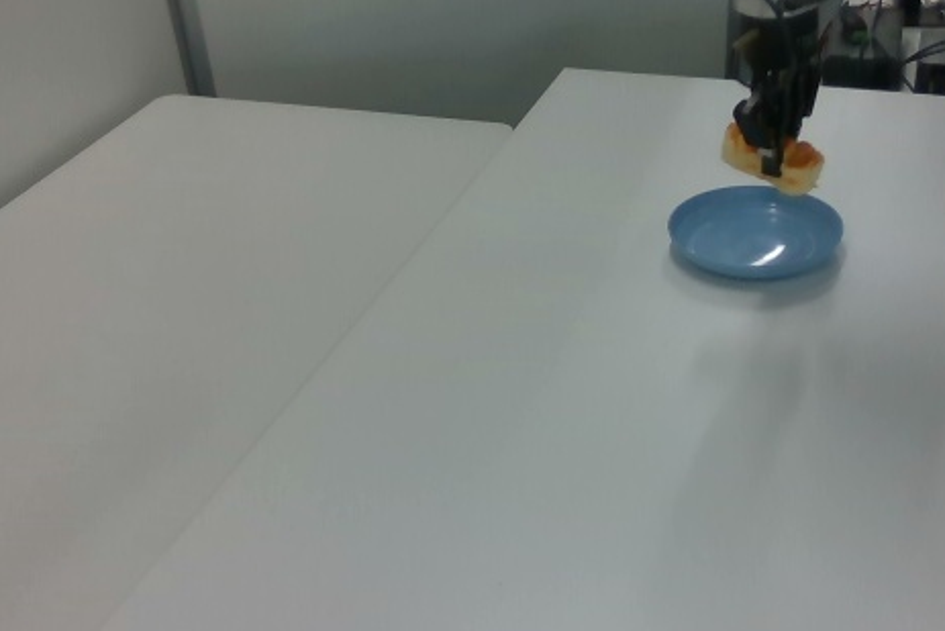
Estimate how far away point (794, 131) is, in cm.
132.1
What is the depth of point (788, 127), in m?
1.32
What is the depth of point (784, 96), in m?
1.26
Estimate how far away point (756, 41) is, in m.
1.23
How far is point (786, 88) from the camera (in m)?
1.26
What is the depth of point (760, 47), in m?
1.23
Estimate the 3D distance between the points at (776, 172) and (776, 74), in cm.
11.5
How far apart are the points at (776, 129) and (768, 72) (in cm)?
6.9
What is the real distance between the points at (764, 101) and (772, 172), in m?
0.09
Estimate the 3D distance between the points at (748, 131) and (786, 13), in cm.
12.9
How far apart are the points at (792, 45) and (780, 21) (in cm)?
2.9
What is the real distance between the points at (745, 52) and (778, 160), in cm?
12.6
